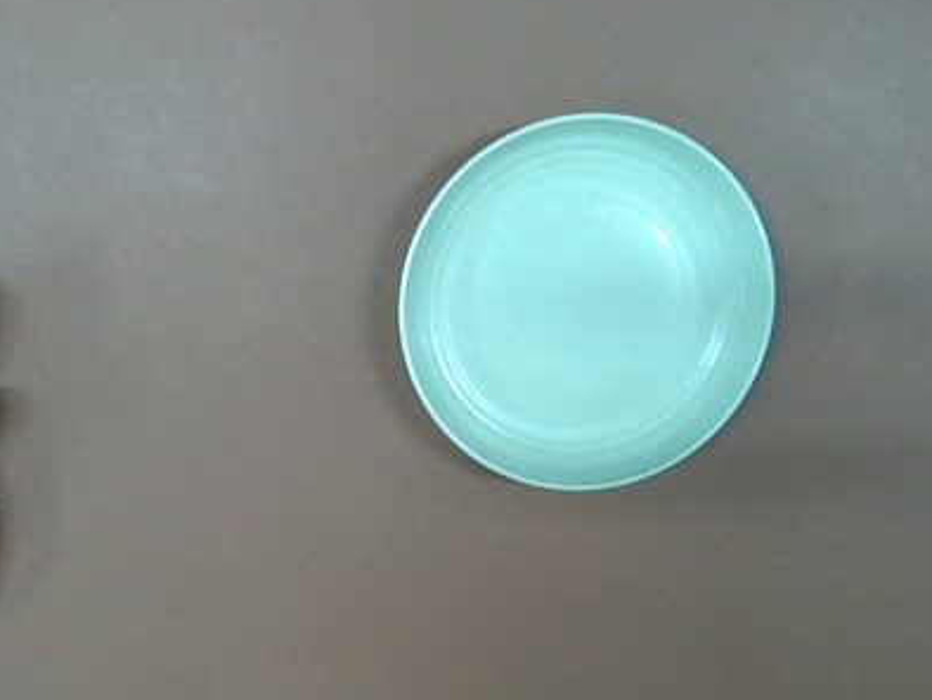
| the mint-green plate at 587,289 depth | 501 mm |
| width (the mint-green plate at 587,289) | 197 mm |
